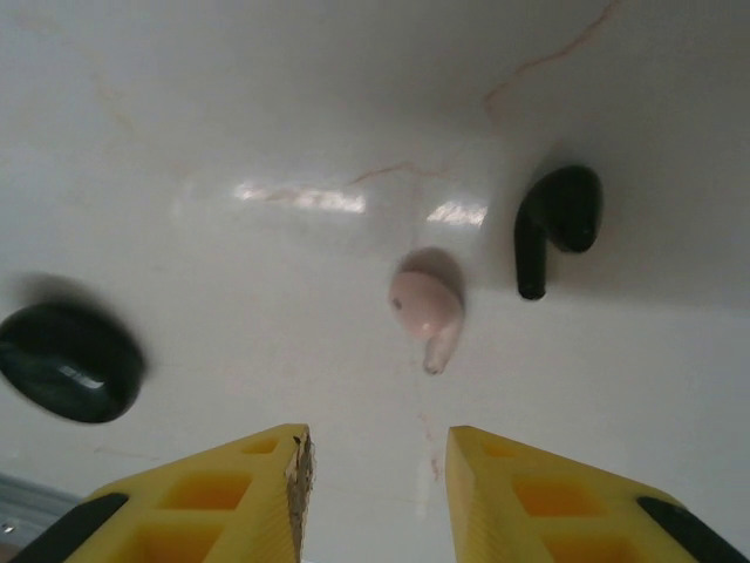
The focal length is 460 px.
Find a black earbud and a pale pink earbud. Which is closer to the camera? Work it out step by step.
Black earbud: at (560, 210), depth ≈ 8.4 cm
Pale pink earbud: at (428, 310), depth ≈ 11.0 cm
Compare the depths: 8.4 < 11.0
Answer: black earbud
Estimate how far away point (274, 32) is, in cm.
8.6
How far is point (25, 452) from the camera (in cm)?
24.9
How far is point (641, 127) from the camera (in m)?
0.080
